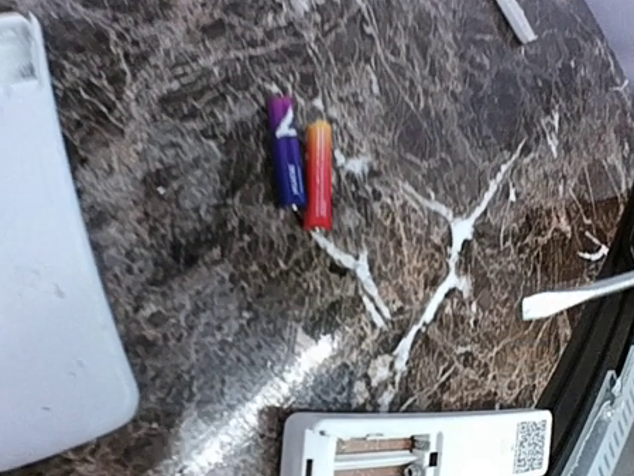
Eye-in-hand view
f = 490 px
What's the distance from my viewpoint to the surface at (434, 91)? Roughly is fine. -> 0.24 m
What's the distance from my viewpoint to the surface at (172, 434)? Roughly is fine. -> 0.14 m
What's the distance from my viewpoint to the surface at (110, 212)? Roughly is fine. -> 0.14 m
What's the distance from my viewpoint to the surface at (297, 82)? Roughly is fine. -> 0.20 m
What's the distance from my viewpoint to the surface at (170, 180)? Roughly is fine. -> 0.16 m
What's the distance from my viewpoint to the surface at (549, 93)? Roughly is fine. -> 0.33 m
